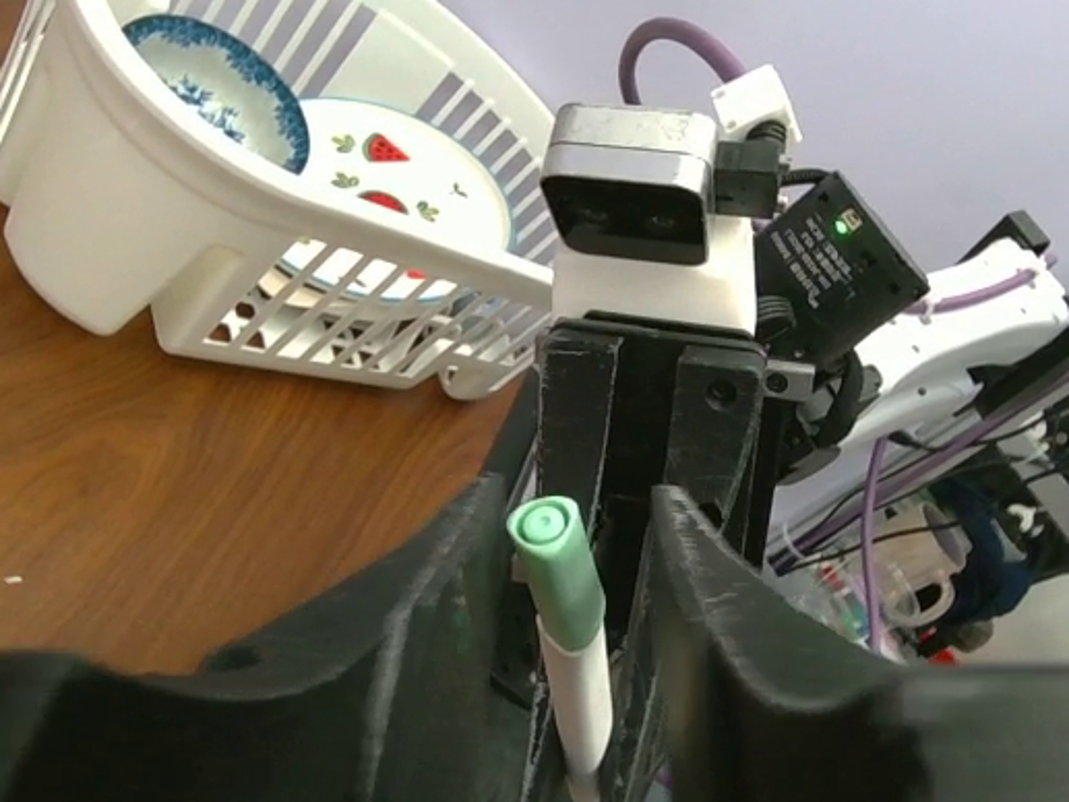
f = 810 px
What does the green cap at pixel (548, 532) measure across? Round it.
1 centimetre.
